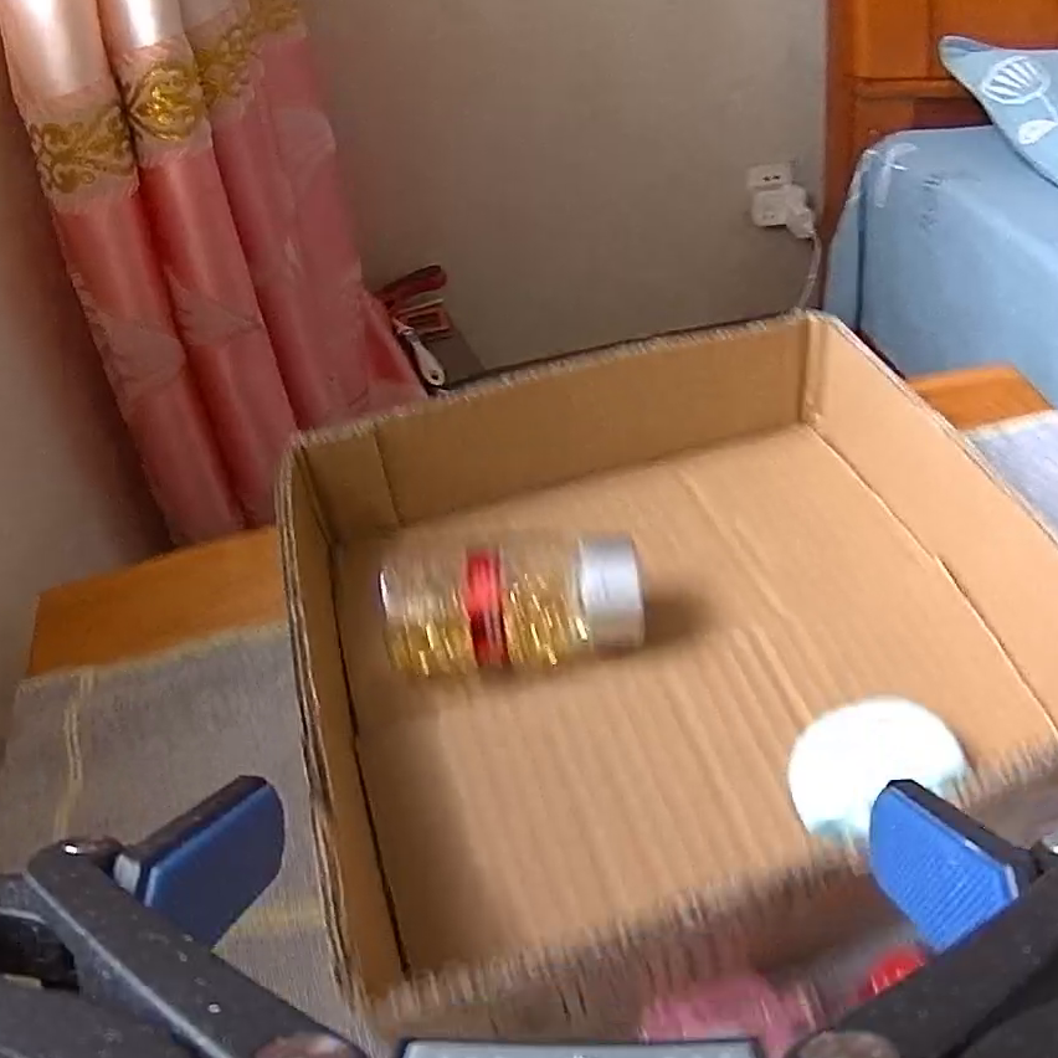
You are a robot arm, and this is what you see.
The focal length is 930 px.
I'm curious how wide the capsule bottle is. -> 4.7 centimetres
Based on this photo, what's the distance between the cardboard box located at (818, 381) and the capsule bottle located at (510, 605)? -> 20.0 centimetres
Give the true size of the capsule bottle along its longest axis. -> 9.2 centimetres
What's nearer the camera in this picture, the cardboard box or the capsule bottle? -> the capsule bottle
